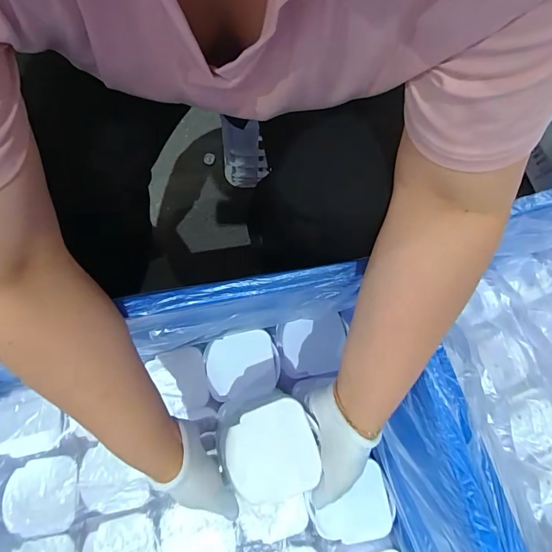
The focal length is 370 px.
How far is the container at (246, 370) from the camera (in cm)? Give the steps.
Opposite edges: (205, 372), (278, 357)
Real span ≈ 10.6 cm
Apparent span = √((278 − 205)² + (372 − 357)²) = 75 px
Depth = focal length × real span / apparent span = 370 × 10.6 / 75 = 52.3 cm
